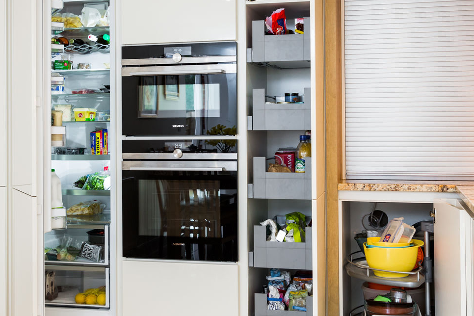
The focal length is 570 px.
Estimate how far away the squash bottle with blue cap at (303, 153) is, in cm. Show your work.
Edges: (305, 134), (301, 172)
Physical size ≈ 19.2 cm
Apparent size = √((305 − 301)² + (172 − 134)²) = 38 px
Depth = focal length × physical size / apparent size = 570 × 19.2 / 38 = 288.0 cm
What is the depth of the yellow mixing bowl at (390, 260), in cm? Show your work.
Edges: (364, 243), (423, 243)
Physical size ≈ 27.1 cm
Apparent size = 423 − 364 = 59 px
Depth = focal length × physical size / apparent size = 570 × 27.1 / 59 = 261.8 cm
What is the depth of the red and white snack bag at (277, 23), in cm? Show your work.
Edges: (278, 8), (278, 34)
Physical size ≈ 13.0 cm
Apparent size = 34 − 8 = 26 px
Depth = focal length × physical size / apparent size = 570 × 13.0 / 26 = 285.0 cm
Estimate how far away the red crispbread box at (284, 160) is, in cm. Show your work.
Edges: (291, 147), (291, 171)
Physical size ≈ 12.1 cm
Apparent size = 171 − 147 = 24 px
Depth = focal length × physical size / apparent size = 570 × 12.1 / 24 = 287.4 cm
